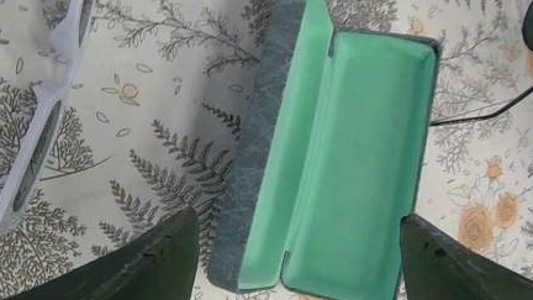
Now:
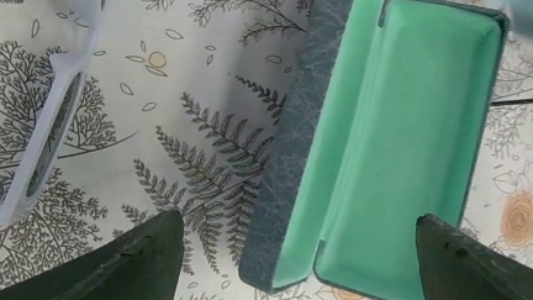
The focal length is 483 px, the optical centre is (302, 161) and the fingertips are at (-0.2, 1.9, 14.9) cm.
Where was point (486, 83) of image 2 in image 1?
[426, 102]
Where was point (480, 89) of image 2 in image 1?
[421, 108]
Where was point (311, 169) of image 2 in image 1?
[272, 183]
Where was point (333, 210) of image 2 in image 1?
[296, 222]
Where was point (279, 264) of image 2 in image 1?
[244, 266]
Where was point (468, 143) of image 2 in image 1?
[412, 159]
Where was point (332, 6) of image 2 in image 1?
[281, 37]
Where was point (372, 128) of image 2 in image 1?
[329, 148]
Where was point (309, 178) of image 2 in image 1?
[270, 191]
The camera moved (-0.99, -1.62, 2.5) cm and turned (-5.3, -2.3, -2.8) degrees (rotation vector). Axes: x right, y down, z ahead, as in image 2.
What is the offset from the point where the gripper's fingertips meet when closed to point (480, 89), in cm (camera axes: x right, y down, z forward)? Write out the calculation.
In image 1: (421, 108)
Lens distortion: small
With the camera's turn undone = (421, 108) rotated by (5.3, 2.3, 2.8) degrees = (447, 68)
Shift in x = 447 - 480 = -33 px
Pixels from centre = 447 - 302 = 145 px
Depth = (focal length × move right - pixels from centre × move ahead) / shift = (483 × (-0.99) - 145 × 2.5) / (-33) = (-478.17 - 362.5) / (-33) = -840.67 / (-33) = 25.5 cm
Right of the camera = (x - centre x) × depth / focal length = (480 - 302) × 25.5 / 483 = 9.4 cm
Down from the camera = (y - centre y) × depth / focal length = (89 - 161) × 25.5 / 483 = -3.8 cm
From the fingertips = (right, down, depth) - fingertips = (9.4, -3.8, 25.5) - (-0.2, 1.9, 14.9) = (9.6, -5.7, 10.6) cm
Between the fingers? no
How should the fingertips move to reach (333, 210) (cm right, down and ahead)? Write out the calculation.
In image 1: (296, 222)
Lens distortion: small
With the camera's turn undone = (296, 222) rotated by (5.3, 2.3, 2.8) degrees = (314, 177)
Shift in y = 177 - 210 = -33 px
Pixels from centre = 177 - 161 = 16 px
Depth = (focal length × move down - pixels from centre × move ahead) / shift = (483 × (-1.62) - 16 × 2.5) / (-33) = (-782.46 - 40) / (-33) = -822.46 / (-33) = 24.9 cm
Right of the camera = (x - centre x) × depth / focal length = (333 - 302) × 24.9 / 483 = 1.6 cm
Down from the camera = (y - centre y) × depth / focal length = (210 - 161) × 24.9 / 483 = 2.5 cm
From the fingertips = (right, down, depth) - fingertips = (1.6, 2.5, 24.9) - (-0.2, 1.9, 14.9) = (1.8, 0.6, 10.0) cm
Between the fingers? no
